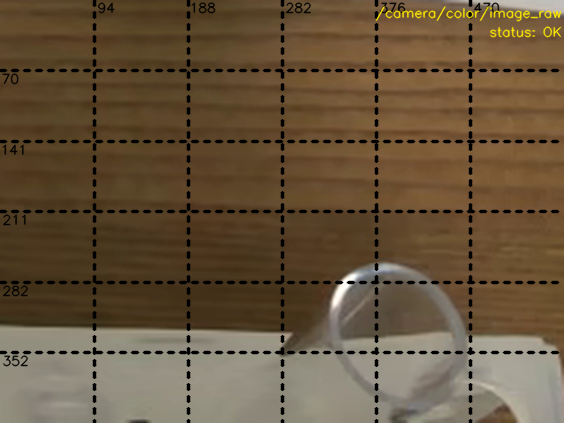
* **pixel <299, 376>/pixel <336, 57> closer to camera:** pixel <299, 376>
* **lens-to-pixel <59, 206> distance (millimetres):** 233
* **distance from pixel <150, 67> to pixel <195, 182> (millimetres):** 40
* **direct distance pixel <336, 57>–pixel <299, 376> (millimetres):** 145
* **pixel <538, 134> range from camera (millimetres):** 266
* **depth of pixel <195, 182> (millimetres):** 242
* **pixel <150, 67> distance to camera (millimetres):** 256
